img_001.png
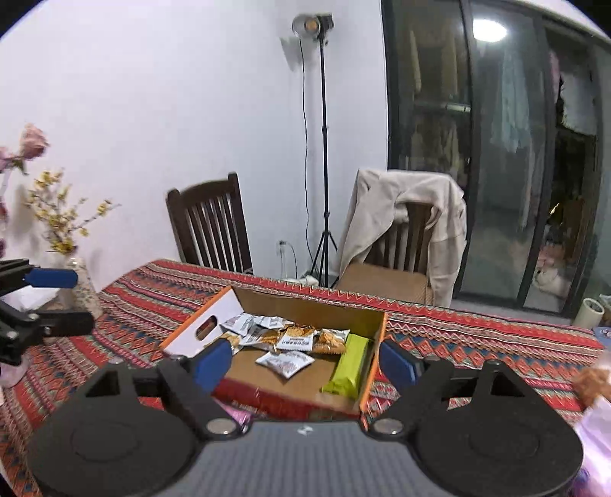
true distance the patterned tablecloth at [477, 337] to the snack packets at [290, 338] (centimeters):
37.7
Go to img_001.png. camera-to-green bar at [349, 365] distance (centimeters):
42.9
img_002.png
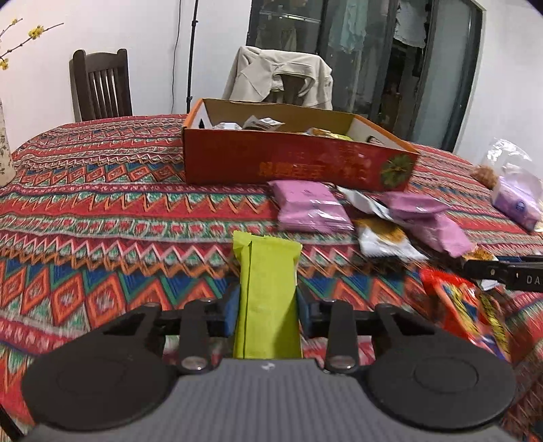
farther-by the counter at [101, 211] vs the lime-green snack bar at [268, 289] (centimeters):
8.6
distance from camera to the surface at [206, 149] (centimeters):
26.5
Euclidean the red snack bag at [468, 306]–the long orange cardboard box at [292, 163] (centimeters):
23.9
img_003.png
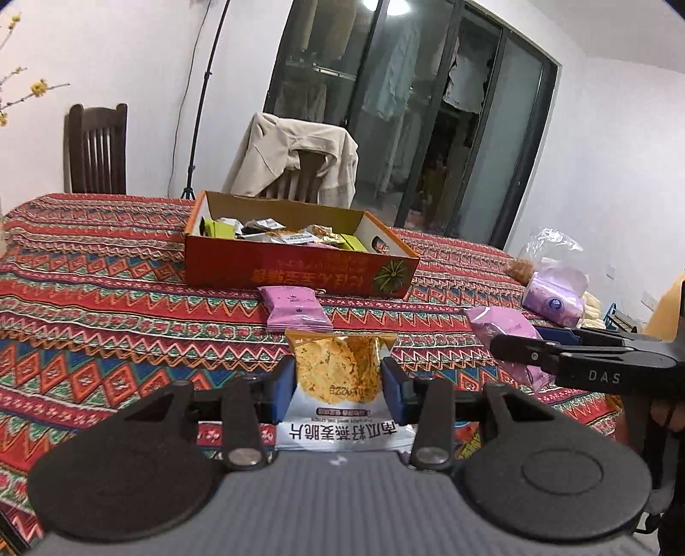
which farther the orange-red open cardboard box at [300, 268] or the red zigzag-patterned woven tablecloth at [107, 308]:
orange-red open cardboard box
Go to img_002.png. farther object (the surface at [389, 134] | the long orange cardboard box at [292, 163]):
surface at [389, 134]
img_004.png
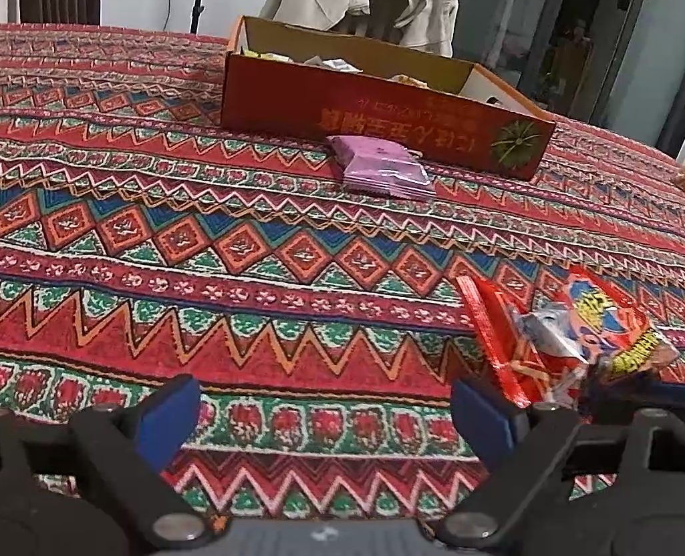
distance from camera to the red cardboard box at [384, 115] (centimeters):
42.5
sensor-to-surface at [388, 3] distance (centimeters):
125.1
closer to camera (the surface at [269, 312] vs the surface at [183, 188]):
surface at [269, 312]
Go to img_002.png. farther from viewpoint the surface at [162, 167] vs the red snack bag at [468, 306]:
surface at [162, 167]
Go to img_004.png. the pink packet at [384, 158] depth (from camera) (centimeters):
38.2
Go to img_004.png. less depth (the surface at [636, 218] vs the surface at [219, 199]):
surface at [219, 199]
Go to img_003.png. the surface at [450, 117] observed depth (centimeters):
288.5
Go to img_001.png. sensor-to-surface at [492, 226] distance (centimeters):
176.4
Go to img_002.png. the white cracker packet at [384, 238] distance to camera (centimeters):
22.1
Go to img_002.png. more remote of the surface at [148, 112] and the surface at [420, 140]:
surface at [420, 140]
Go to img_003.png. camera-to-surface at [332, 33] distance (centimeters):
167.0
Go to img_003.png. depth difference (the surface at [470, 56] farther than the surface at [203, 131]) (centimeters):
75.5
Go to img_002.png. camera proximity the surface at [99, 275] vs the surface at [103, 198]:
surface at [99, 275]
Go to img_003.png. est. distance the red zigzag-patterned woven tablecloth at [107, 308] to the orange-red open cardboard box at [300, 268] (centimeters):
24.4
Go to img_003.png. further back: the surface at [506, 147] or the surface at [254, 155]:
surface at [506, 147]
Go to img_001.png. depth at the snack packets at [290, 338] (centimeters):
50.1
